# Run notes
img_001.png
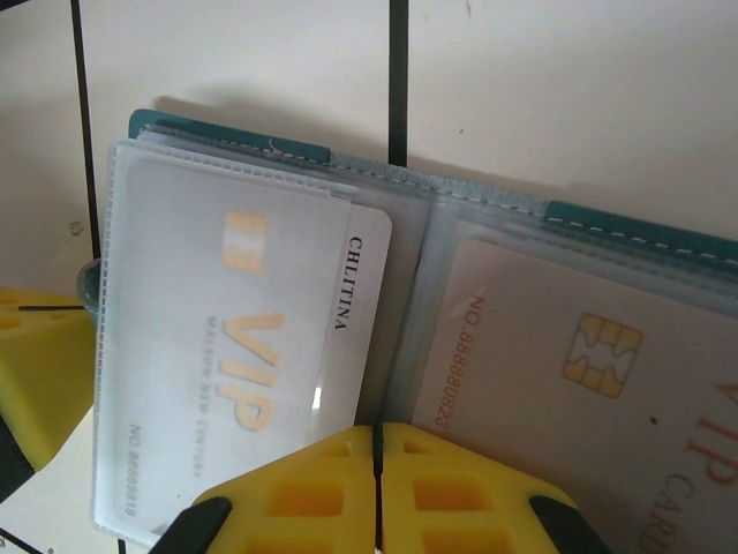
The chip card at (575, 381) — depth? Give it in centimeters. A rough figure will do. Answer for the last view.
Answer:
7
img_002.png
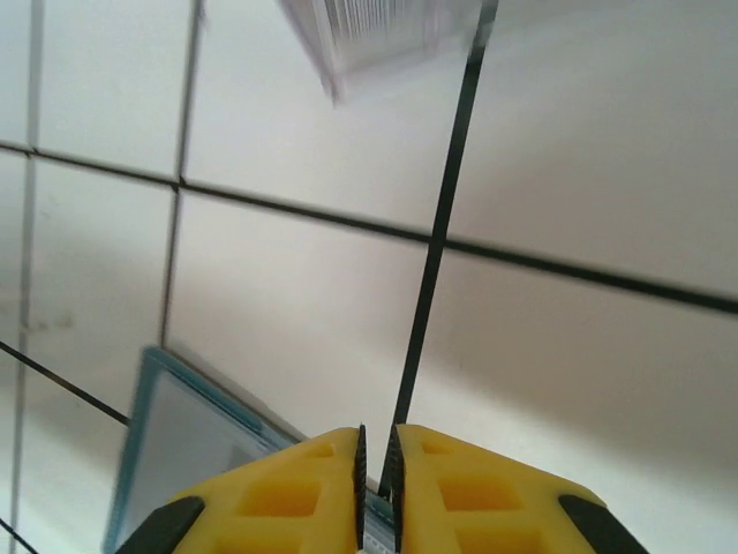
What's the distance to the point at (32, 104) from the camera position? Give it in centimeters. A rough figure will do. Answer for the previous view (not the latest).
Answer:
14
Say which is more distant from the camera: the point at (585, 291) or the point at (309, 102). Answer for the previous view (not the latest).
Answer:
point at (309, 102)
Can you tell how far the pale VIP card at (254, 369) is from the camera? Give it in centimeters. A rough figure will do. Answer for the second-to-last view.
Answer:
9
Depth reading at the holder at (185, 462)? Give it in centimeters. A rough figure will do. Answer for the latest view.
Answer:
17
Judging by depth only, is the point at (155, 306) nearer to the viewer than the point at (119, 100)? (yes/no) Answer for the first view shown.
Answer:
Yes
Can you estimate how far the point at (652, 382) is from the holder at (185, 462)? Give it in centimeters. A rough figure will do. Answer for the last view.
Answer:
16
